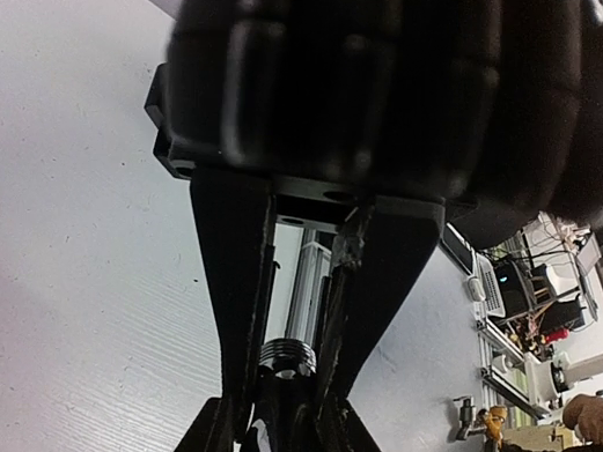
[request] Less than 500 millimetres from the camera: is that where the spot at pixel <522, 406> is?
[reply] no
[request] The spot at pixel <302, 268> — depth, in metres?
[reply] ~0.510 metres
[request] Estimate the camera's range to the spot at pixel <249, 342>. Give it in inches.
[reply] ~3.8 inches
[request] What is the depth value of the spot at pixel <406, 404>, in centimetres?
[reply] ~53.0 centimetres
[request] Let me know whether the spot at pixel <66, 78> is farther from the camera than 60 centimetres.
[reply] no
